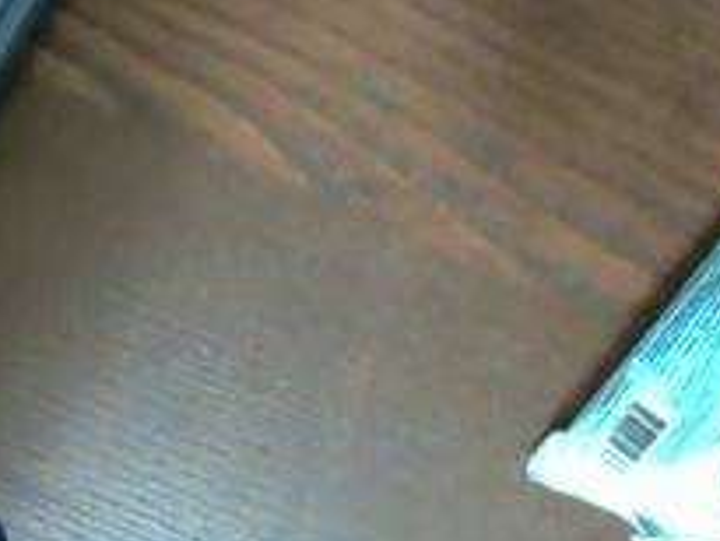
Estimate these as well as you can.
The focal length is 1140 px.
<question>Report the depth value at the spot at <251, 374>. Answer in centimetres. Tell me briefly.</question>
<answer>Around 34 cm.</answer>
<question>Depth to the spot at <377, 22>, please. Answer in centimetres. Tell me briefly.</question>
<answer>Approximately 35 cm.</answer>
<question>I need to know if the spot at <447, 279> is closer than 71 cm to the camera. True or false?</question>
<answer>True</answer>
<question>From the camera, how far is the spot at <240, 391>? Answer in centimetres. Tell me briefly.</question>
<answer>It's about 34 cm away.</answer>
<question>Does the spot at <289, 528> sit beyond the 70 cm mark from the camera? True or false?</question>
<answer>False</answer>
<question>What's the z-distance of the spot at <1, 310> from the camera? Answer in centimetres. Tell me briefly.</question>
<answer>It's about 35 cm away.</answer>
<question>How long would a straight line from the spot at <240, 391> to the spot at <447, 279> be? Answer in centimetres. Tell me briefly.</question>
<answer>7 cm or so.</answer>
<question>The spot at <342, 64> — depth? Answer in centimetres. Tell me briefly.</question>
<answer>Roughly 35 cm.</answer>
